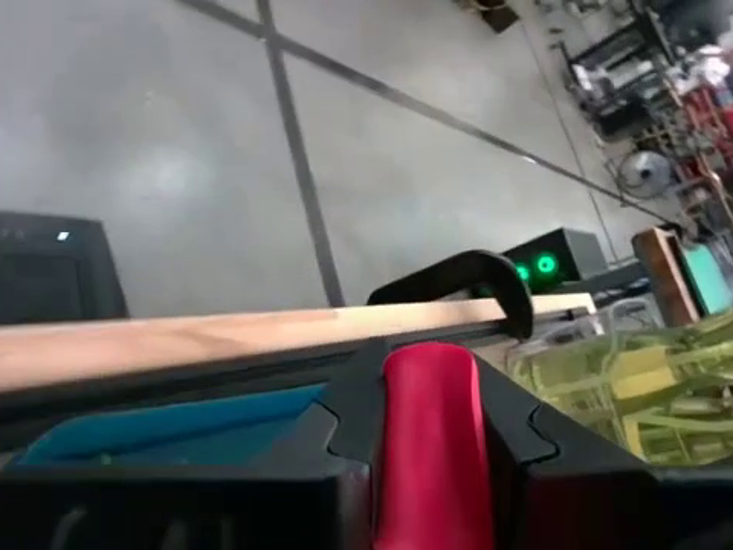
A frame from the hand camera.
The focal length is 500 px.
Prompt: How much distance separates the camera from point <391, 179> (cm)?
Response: 210

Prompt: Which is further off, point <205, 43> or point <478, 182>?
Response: point <478, 182>

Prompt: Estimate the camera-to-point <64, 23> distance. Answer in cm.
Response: 125

